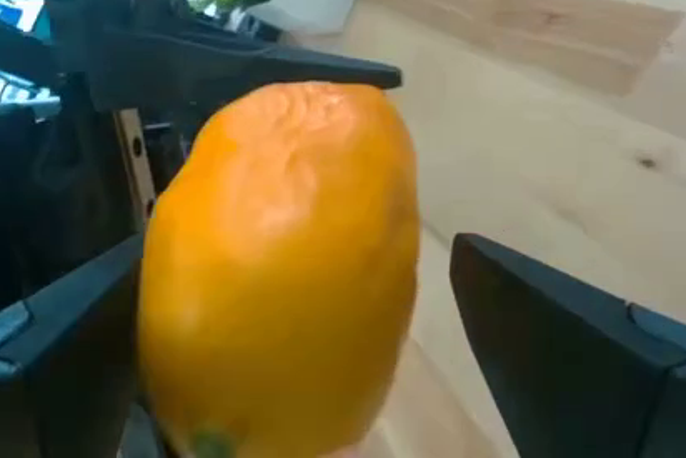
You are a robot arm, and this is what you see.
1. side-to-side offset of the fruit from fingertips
Left by 8 millimetres
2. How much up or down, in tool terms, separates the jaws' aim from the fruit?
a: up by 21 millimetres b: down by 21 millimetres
a
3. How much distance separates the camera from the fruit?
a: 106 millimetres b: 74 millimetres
b
